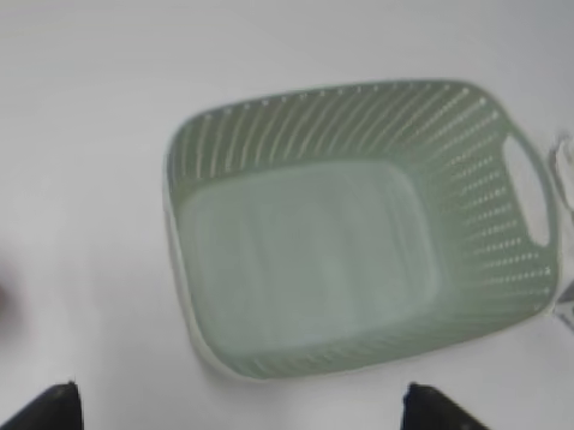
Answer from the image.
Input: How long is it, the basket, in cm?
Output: 25.5
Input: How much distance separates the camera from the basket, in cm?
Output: 37.1
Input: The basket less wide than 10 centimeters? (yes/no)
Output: no
